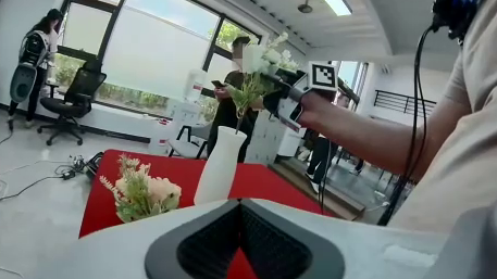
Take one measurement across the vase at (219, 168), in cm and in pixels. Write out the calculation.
True size ≈ 8.5 cm
Edges: (205, 164), (235, 174)
Size in pixels = √((235 - 205)² + (174 - 164)²) = 32 px
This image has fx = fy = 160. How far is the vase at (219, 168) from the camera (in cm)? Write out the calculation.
Depth = focal length · true size / size in pixels = 160 · 8.5 / 32 = 42.5 cm
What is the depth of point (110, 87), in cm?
229.9
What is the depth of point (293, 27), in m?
3.086
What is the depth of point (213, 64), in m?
3.079
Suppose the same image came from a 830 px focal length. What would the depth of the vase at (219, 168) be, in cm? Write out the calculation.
Depth = focal length · true size / size in pixels = 830 · 8.5 / 32 = 220.5 cm
